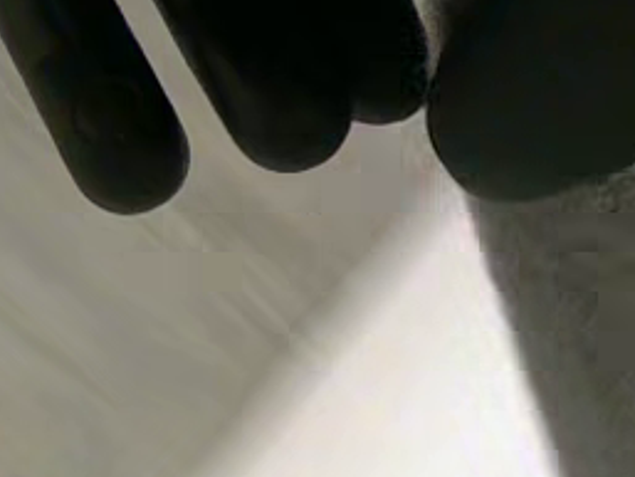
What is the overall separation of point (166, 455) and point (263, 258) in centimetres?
14.0

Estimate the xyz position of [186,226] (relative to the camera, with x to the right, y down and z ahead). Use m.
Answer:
(-0.084, -0.009, 0.642)

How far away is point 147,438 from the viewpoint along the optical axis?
62.2 centimetres

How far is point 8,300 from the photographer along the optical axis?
1.954 ft

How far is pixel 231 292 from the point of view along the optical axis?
650 mm

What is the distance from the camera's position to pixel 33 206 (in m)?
0.60

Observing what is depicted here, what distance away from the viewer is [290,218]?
26.39 inches

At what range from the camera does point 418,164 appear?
0.71m

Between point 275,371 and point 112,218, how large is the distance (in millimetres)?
147

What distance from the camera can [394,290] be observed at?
641mm

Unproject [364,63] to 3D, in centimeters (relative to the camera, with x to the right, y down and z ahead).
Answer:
(0.7, -2.5, 13.6)

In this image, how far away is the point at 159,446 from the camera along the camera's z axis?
62.4 cm

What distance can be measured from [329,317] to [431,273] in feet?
0.30

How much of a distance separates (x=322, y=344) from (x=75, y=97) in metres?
0.55

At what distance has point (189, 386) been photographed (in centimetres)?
63.5

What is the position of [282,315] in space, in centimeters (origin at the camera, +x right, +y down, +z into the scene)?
(-2.2, 5.1, 66.3)
